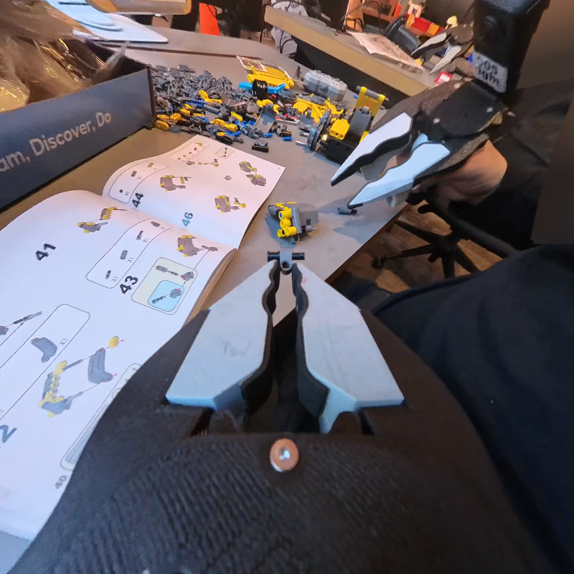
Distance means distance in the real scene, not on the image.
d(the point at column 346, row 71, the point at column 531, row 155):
68.5 cm
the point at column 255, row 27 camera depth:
186.2 cm
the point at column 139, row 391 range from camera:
6.6 cm
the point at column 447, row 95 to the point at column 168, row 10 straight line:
58.3 cm
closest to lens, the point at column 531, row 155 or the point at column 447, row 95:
The point at column 447, row 95
